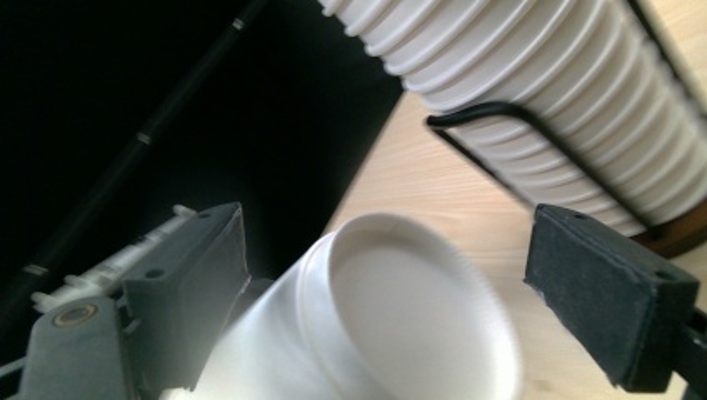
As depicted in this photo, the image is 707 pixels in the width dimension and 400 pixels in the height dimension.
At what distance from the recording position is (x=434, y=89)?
0.525ft

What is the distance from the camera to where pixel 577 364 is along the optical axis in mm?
186

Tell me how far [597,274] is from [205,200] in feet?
4.204

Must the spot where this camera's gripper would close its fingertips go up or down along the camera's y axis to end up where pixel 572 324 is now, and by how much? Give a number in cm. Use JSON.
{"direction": "down", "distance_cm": 2.1}

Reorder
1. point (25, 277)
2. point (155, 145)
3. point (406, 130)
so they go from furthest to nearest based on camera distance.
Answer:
point (155, 145), point (25, 277), point (406, 130)

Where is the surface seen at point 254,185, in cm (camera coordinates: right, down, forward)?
(-35.7, -5.0, 131.2)

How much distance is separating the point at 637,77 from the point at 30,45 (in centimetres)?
134.8

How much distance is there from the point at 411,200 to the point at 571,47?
29.4 cm

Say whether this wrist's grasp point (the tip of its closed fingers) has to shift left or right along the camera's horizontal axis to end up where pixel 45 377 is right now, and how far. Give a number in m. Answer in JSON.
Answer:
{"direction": "left", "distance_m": 0.051}

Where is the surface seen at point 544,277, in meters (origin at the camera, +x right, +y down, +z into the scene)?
(0.047, 0.019, 0.088)

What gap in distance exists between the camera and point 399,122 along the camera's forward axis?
0.608 m

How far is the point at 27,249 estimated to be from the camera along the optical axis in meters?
0.941

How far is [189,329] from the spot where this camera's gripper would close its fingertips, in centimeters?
6.2

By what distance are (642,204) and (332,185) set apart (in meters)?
1.300

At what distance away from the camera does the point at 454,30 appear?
0.133 meters

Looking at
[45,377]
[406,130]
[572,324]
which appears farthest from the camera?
[406,130]

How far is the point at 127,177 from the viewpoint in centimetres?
107.8

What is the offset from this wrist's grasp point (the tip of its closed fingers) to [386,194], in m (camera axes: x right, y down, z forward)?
(0.036, -0.014, 0.377)

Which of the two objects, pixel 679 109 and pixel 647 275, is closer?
pixel 647 275

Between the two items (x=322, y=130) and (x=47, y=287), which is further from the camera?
(x=322, y=130)

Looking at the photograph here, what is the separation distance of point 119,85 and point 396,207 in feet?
3.494

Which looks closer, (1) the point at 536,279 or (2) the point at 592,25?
(1) the point at 536,279

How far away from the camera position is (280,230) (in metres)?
1.345

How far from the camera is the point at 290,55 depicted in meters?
1.422

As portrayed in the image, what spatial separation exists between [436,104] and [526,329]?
0.148 metres

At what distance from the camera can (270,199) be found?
4.386ft

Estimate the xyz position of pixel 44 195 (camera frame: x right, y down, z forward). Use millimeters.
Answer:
(-831, -10, 968)
